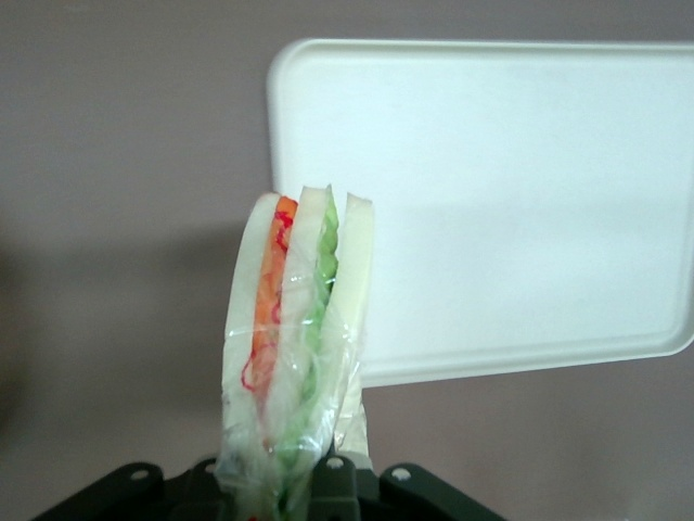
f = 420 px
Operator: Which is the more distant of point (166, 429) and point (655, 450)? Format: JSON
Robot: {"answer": "point (655, 450)"}
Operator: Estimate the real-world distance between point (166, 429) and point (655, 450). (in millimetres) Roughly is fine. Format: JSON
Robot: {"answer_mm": 457}
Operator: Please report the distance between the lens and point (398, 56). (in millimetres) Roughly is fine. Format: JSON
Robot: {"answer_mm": 315}
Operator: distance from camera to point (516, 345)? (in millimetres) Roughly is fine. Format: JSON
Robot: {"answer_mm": 369}
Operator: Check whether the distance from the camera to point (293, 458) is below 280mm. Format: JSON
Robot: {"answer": true}
